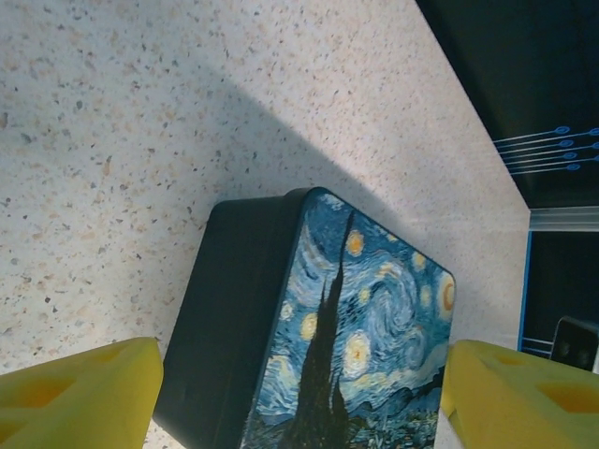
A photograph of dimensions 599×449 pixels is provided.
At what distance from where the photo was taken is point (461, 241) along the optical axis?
1.560 feet

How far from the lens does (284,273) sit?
14.7 cm

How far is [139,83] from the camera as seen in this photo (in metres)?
0.18

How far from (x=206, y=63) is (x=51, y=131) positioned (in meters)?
0.09

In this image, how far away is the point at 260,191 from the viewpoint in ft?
0.77

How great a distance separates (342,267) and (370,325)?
40 millimetres

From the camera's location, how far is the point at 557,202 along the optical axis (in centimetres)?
72.8

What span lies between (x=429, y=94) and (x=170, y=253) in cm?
34.9

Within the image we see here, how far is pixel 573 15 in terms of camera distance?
385 mm

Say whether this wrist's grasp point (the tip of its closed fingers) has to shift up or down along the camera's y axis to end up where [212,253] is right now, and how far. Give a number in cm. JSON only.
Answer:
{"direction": "up", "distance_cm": 1.9}

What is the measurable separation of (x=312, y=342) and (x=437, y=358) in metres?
0.13

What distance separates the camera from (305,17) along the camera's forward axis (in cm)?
26.6

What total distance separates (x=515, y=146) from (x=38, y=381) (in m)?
0.69

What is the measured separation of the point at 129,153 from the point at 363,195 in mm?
197

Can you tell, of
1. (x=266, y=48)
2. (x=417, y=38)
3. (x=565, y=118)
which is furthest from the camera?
(x=565, y=118)

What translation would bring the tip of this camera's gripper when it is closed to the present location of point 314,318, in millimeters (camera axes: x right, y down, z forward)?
(5, 7, 64)

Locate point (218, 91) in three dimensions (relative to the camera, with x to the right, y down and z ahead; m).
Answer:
(-0.047, -0.077, 0.212)

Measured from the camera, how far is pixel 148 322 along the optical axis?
0.18 meters

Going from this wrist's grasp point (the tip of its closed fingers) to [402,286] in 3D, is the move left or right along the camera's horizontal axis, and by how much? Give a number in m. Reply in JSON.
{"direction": "right", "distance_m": 0.059}

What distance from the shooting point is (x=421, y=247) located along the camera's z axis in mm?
394

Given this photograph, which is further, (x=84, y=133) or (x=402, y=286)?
(x=402, y=286)

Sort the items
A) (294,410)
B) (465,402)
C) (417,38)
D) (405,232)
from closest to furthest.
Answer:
1. (465,402)
2. (294,410)
3. (405,232)
4. (417,38)

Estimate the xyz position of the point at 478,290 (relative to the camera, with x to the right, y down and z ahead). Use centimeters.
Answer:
(25.9, 9.6, 52.3)

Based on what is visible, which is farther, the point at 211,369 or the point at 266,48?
the point at 266,48

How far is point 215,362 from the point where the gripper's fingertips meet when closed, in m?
0.07

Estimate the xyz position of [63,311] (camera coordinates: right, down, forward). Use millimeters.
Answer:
(-102, 37, 155)
